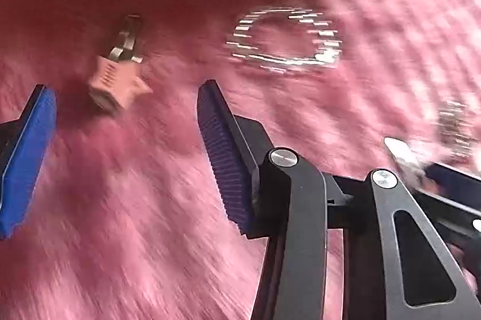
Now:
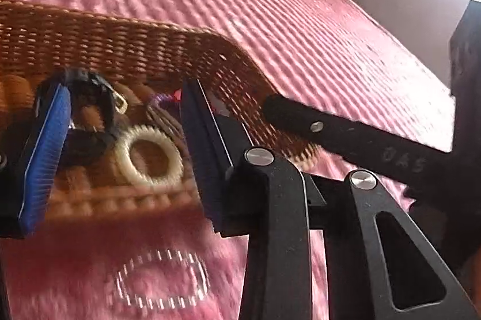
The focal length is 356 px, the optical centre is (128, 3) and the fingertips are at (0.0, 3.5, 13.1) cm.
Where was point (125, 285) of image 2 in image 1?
[247, 43]
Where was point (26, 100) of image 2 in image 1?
out of view
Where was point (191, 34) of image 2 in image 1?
out of view
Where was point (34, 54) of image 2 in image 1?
out of view
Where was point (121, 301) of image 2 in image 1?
[247, 63]
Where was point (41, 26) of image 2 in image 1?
out of view
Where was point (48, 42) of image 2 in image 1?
out of view
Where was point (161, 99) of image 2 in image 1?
out of view
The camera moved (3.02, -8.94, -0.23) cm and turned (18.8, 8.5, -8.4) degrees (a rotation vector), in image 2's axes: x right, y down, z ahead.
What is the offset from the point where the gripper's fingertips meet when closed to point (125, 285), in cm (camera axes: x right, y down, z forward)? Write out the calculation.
Match in image 1: (247, 43)
Lens distortion: too large to triangulate
Depth ≈ 16.7 cm
Right of the camera ≈ -0.2 cm
Down from the camera ≈ 17.3 cm
From the fingertips = (right, down, depth) - fingertips = (-0.2, 17.3, 16.7) - (0.0, 3.5, 13.1) = (-0.2, 13.8, 3.6) cm
Between the fingers? no
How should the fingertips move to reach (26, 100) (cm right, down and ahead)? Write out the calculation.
Match in image 1: out of view, so can't triangulate
Depth ≈ 26.5 cm
Right of the camera ≈ -8.0 cm
Down from the camera ≈ 7.6 cm
From the fingertips = (right, down, depth) - fingertips = (-8.0, 7.6, 26.5) - (0.0, 3.5, 13.1) = (-8.0, 4.1, 13.4) cm
Between the fingers? no
